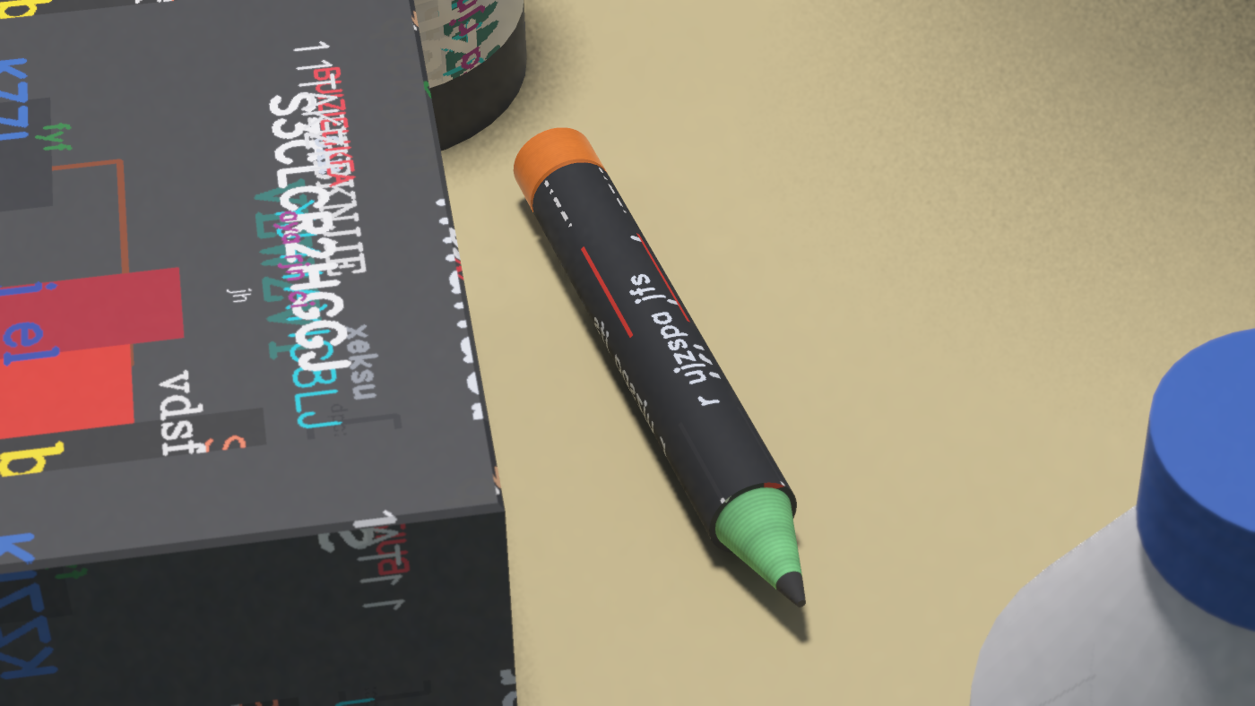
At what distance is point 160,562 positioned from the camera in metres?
0.358

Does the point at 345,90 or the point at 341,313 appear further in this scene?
the point at 345,90

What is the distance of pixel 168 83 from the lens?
42.5 cm

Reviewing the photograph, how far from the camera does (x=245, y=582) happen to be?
363mm

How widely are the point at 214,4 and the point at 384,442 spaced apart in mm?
98

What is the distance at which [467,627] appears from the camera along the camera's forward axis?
0.375m

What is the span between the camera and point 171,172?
1.345 ft

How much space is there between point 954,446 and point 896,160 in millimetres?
74

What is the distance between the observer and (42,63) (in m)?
0.429

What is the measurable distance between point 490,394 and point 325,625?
0.405 ft

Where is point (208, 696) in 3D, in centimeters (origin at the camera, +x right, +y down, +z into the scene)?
(-5.3, 4.4, 37.6)

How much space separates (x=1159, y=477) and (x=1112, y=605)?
2.0cm

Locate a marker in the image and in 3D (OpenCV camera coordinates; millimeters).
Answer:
(662,357), at (6, 1, 475)

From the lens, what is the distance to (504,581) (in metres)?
0.370

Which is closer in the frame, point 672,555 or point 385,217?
point 385,217

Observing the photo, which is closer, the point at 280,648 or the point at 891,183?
the point at 280,648

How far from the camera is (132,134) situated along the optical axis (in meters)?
0.416

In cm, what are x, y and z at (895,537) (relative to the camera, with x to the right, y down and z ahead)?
(4.2, 2.9, 46.5)
